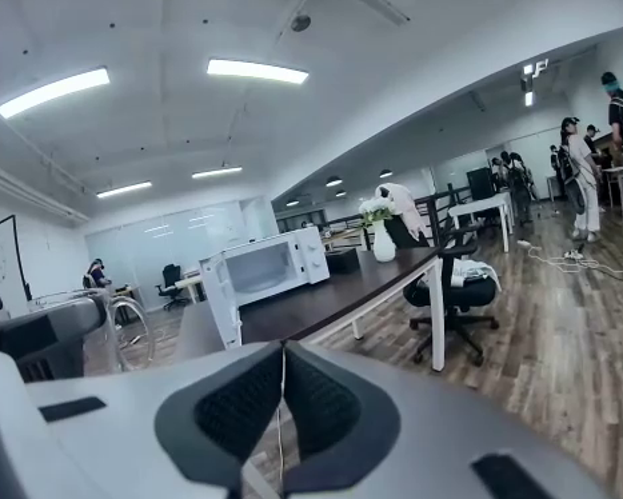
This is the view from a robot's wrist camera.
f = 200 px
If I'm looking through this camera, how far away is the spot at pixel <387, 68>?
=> 2.336 m
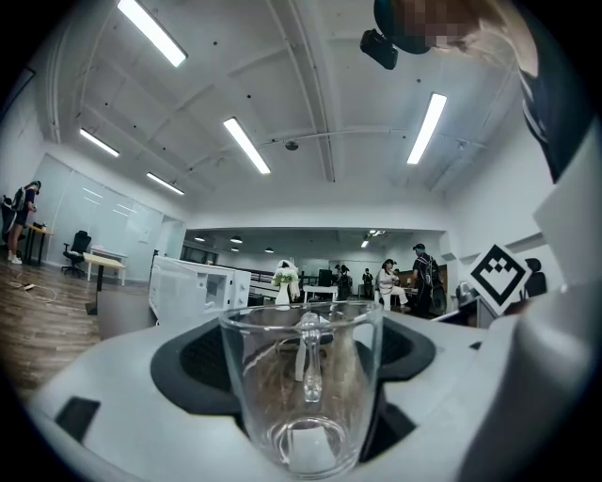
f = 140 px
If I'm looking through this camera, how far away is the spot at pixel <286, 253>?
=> 5.990 m
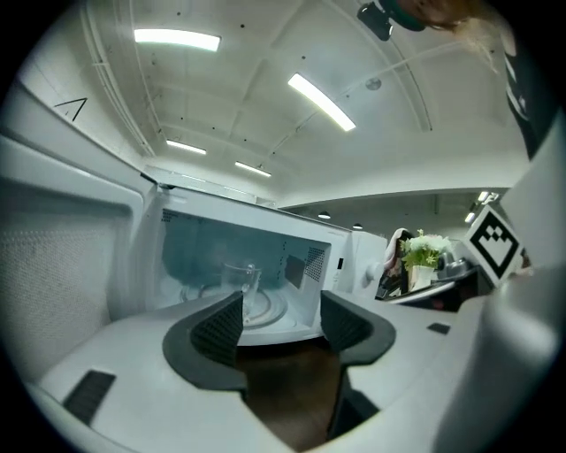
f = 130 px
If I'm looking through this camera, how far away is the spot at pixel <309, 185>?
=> 4.477 m
